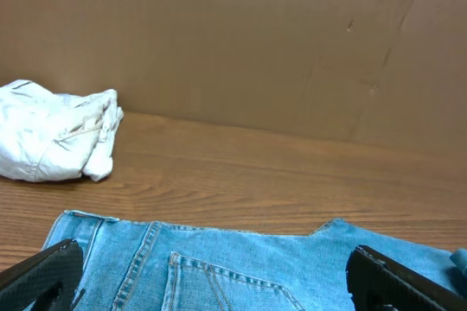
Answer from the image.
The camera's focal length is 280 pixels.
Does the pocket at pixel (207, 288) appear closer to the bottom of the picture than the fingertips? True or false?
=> true
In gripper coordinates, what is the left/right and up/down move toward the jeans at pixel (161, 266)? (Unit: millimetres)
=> 57 millimetres to the left, then 152 millimetres down
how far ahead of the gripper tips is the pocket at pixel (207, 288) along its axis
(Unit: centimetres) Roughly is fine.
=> 12 centimetres
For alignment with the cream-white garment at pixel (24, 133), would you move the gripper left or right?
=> left
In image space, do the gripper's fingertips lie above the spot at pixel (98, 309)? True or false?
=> true
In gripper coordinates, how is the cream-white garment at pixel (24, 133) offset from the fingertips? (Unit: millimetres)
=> 251 millimetres to the left, then 60 millimetres down, then 266 millimetres forward
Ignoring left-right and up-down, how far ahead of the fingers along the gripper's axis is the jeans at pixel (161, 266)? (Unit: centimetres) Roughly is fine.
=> 13 centimetres
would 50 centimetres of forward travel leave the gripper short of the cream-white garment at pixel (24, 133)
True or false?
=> false
